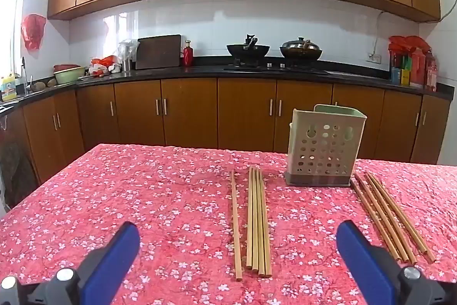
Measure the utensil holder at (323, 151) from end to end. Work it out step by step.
True size ≈ 15.8 cm
Opposite edges: (320, 186), (330, 104)
Apparent size = √((330 − 320)² + (186 − 104)²) = 83 px
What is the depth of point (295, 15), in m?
1.743
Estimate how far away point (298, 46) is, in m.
1.532
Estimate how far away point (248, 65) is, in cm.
161.9
